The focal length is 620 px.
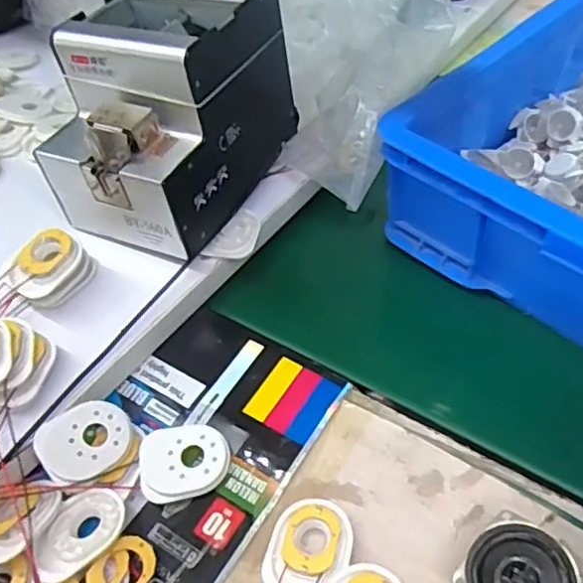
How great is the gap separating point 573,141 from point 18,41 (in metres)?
0.634

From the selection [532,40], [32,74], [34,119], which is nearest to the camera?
[532,40]

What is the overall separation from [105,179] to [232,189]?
3.97 inches

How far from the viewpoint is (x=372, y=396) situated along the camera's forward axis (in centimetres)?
44.7

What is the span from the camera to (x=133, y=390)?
45.3 cm

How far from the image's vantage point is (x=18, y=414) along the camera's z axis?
40.3 centimetres

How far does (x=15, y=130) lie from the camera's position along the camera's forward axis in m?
0.624

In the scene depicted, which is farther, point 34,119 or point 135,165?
point 34,119

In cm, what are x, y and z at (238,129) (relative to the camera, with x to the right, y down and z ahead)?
(-4.1, -12.7, 48.5)

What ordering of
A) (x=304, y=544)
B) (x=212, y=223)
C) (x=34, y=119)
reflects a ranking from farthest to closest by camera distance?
(x=34, y=119) > (x=212, y=223) > (x=304, y=544)

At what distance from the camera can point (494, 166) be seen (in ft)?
1.729

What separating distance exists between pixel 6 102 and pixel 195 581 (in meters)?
0.512

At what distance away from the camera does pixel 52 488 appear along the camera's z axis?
0.389 metres

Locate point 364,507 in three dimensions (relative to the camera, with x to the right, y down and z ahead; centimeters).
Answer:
(4.5, 13.5, 38.7)

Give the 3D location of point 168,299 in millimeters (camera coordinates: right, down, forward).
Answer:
(-93, 6, 472)

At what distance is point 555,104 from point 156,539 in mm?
496

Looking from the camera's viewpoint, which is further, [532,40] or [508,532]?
[532,40]

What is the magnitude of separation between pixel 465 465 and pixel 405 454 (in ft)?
0.125

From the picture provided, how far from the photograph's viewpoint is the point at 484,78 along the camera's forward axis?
51.8 centimetres

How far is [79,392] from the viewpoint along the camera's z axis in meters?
0.424

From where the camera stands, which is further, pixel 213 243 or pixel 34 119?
pixel 34 119

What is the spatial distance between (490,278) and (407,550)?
224 millimetres

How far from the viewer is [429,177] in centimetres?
45.3
